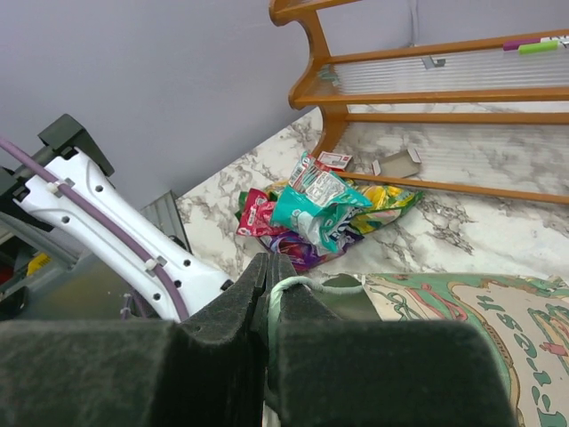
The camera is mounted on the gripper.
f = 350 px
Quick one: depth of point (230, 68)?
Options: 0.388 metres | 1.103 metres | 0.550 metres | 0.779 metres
0.779 metres
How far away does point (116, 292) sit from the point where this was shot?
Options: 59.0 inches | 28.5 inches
28.5 inches
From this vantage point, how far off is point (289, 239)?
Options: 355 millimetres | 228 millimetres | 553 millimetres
553 millimetres
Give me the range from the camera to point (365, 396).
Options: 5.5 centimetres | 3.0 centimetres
3.0 centimetres
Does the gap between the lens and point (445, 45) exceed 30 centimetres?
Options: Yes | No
Yes
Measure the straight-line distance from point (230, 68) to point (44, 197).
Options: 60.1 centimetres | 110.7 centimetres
60.1 centimetres
